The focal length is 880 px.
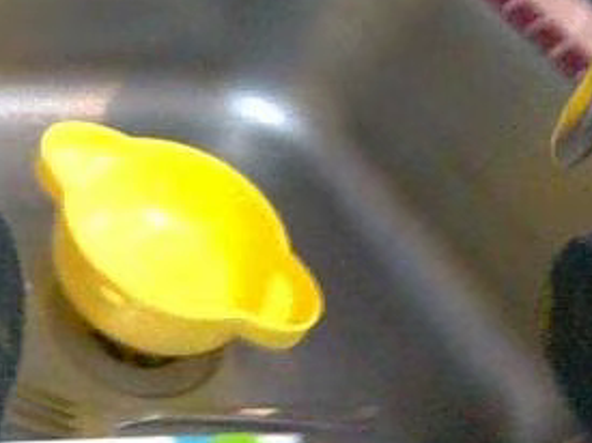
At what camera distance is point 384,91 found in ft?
1.79

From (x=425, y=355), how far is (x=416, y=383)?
0.02 meters

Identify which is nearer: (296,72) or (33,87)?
(33,87)

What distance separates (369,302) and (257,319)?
0.432ft

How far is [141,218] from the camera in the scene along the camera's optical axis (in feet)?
1.32

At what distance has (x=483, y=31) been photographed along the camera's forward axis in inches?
19.72

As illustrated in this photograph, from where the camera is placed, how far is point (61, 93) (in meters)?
0.48

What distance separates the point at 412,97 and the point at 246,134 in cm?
10.7

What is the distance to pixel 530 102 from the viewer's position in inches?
19.04

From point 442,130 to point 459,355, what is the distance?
13.4 cm

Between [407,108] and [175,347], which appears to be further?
[407,108]

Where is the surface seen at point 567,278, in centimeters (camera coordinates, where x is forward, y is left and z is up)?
(10.1, -3.1, -0.7)

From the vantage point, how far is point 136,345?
37.3 cm

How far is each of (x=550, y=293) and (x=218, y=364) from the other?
327 mm

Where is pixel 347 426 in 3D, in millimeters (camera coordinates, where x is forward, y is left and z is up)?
(434, -25, -103)

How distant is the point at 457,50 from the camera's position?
0.51 m

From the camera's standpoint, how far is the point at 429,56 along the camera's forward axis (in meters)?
0.52

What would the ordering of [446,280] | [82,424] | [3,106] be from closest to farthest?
1. [82,424]
2. [3,106]
3. [446,280]

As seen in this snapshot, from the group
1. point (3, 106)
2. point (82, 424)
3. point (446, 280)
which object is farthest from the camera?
point (446, 280)

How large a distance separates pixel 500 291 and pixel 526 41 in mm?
141

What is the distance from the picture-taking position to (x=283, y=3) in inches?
20.58

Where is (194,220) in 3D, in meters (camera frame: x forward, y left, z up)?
(0.421, 0.050, 0.000)

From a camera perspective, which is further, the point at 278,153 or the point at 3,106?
the point at 278,153
